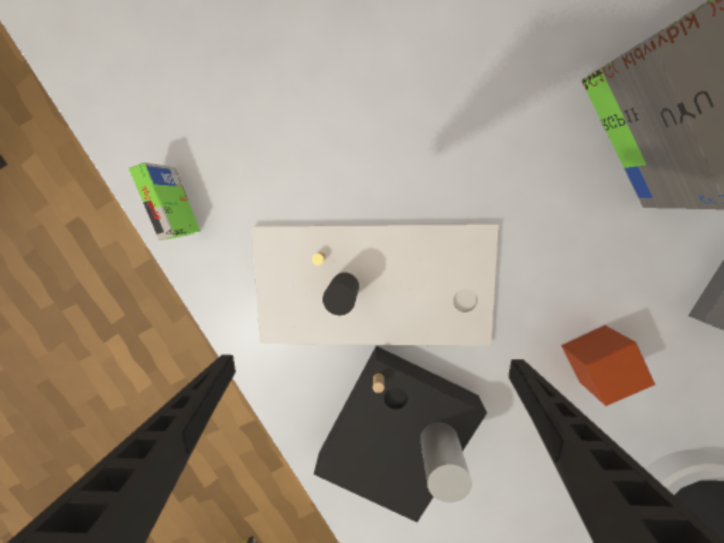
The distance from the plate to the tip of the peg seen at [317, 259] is 0.01 m.
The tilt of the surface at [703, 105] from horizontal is 0°.
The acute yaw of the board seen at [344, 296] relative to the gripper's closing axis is 1°.
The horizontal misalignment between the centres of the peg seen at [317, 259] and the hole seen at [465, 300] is 0.12 m.
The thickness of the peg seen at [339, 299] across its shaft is 0.02 m.
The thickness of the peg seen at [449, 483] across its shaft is 0.03 m.
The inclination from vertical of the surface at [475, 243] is 90°.
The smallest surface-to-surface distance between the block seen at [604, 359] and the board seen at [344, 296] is 0.06 m.
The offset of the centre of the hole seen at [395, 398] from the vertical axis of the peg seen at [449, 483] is 0.05 m.
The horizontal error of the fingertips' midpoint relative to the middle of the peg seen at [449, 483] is 0.14 m.
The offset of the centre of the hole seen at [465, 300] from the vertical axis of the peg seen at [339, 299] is 0.10 m.
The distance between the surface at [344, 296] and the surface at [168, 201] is 0.15 m.
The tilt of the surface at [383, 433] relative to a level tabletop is 0°.
